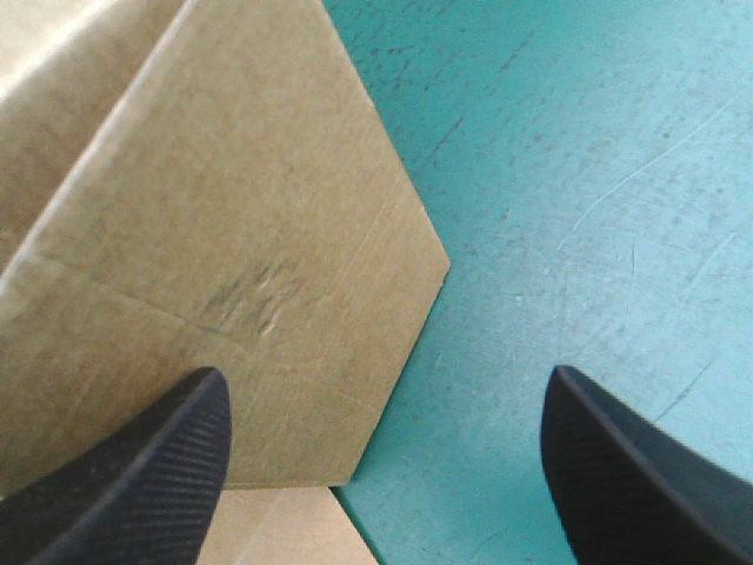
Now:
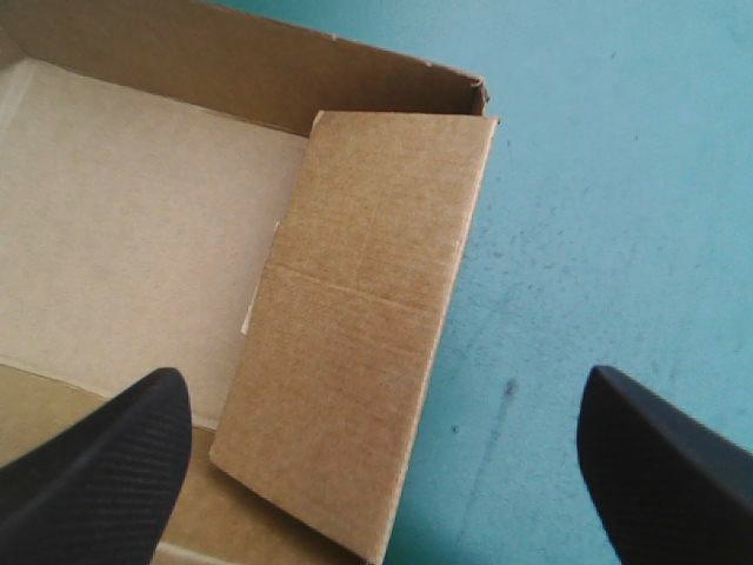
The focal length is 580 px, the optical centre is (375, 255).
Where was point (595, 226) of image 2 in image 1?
out of view
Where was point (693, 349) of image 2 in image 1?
out of view
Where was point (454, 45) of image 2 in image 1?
out of view
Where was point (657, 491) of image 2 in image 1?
on the gripper
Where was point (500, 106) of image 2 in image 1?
out of view
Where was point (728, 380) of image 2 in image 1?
out of view
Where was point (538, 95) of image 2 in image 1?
out of view
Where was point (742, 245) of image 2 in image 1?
out of view
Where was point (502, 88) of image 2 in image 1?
out of view
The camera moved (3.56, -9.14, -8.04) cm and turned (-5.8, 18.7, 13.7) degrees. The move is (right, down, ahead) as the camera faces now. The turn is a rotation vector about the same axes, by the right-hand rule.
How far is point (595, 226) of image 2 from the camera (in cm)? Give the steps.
In image 1: out of view, so can't triangulate
Depth by eye ≈ 34.4 cm
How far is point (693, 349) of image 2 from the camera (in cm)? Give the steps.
In image 1: out of view, so can't triangulate
Depth by eye ≈ 32.9 cm
